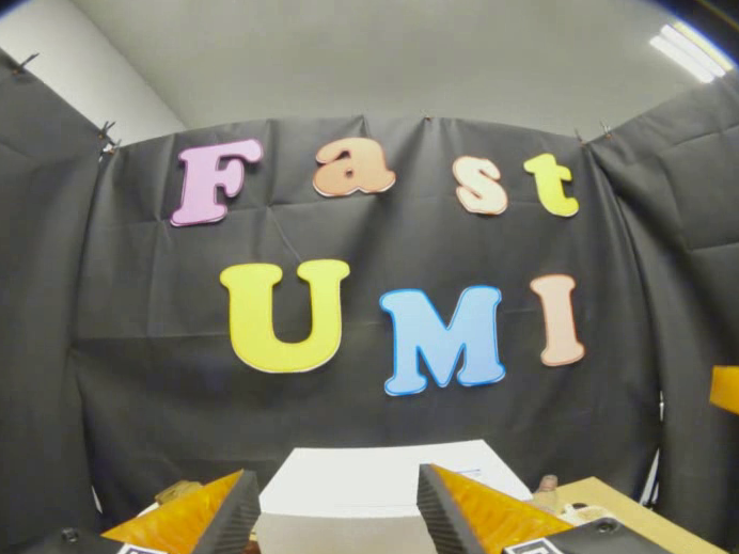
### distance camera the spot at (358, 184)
1116 millimetres

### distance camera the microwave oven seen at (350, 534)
387 millimetres

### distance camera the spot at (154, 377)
770 millimetres

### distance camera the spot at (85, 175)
882 millimetres

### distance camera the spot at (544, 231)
1133 millimetres

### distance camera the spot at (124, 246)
900 millimetres

